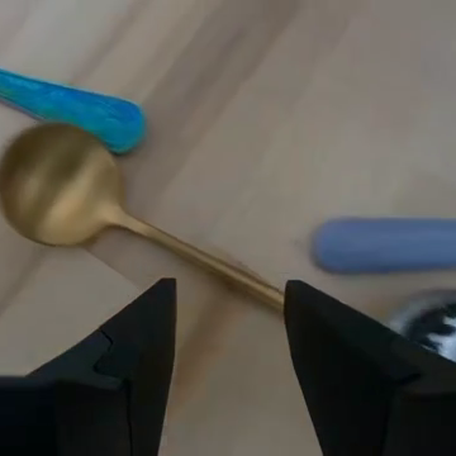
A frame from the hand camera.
To open up the sideways distance to the gold spoon seen at (65, 194), should the arm shift right or left as seen by the wrist camera?
right

If the gripper were lined up over the gold spoon seen at (65, 194) but meant to reach the lavender-handled spoon seen at (451, 245), which way should it shift in the image, left or right?
right

